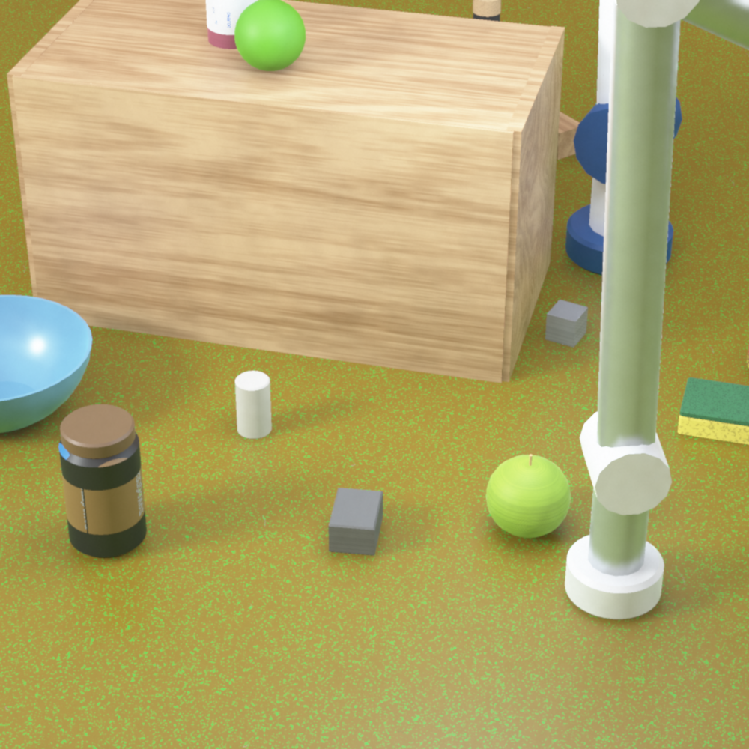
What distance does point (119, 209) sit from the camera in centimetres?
179.6

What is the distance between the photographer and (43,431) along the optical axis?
1.729 m

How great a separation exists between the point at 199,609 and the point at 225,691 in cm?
10.0

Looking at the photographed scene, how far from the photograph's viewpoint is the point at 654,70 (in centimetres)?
125.6

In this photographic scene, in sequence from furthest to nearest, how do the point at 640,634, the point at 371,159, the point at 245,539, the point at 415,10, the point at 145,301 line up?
the point at 415,10 > the point at 145,301 > the point at 371,159 > the point at 245,539 > the point at 640,634

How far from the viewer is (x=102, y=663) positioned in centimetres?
146.7

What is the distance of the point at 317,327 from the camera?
71.42 inches

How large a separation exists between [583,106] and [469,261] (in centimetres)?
64.0

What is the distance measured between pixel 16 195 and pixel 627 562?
0.936 m

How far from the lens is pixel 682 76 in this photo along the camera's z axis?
93.65 inches

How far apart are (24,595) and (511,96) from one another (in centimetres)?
62.6

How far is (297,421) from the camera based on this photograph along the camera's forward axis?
1742mm

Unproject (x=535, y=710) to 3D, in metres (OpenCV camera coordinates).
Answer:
(0.123, 0.257, 1.424)

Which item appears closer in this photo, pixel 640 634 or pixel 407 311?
pixel 640 634

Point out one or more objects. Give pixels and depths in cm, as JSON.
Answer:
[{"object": "jar", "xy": [102, 481], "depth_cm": 152.3}, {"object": "ball", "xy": [270, 34], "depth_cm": 171.0}]

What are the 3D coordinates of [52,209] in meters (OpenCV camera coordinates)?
(-0.313, -0.161, 1.815)

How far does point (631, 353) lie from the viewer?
4.537ft

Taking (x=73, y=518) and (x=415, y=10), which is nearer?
(x=73, y=518)
